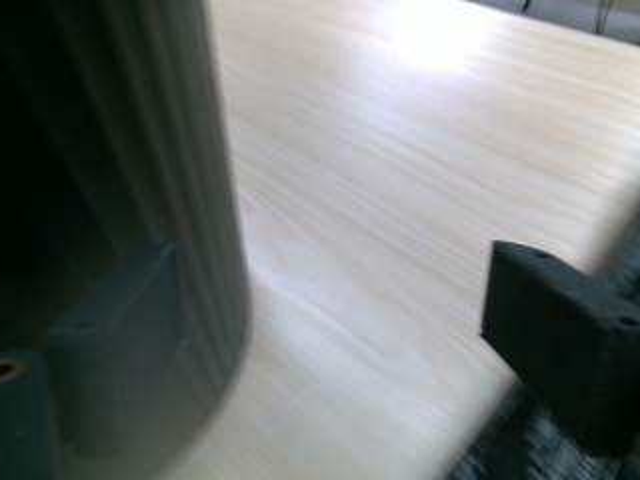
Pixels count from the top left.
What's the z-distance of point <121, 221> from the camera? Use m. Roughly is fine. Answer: 0.09
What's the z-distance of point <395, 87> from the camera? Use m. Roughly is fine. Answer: 0.36
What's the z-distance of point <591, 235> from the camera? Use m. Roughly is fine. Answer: 0.26
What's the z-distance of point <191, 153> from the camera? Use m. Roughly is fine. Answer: 0.12
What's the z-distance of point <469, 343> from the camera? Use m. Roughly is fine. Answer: 0.22
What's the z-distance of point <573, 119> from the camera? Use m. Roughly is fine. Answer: 0.33
